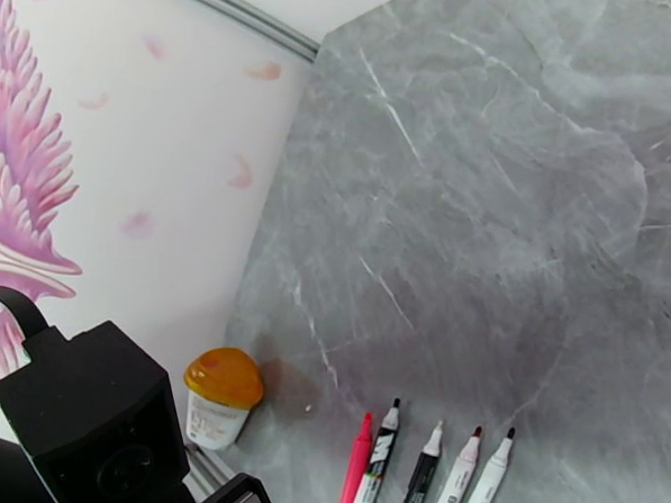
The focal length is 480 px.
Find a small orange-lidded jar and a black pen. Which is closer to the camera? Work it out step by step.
Small orange-lidded jar: at (223, 380), depth: about 53.2 cm
Black pen: at (419, 482), depth: about 33.9 cm
Comparison: 33.9 < 53.2
Closer: black pen
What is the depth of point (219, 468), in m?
0.612
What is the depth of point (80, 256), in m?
0.638
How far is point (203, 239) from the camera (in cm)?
74.0
